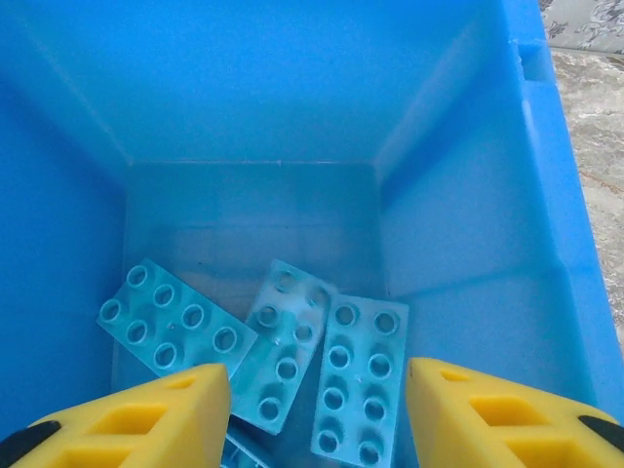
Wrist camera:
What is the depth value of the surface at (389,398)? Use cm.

It's about 14.5 cm away.

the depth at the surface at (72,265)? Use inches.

Roughly 5.1 in.

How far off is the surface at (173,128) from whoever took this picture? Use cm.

About 15.5 cm.

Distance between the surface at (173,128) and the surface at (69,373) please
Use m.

About 0.098 m apart.

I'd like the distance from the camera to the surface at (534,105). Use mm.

Maybe 94 mm.

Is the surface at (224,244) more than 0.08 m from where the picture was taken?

Yes.

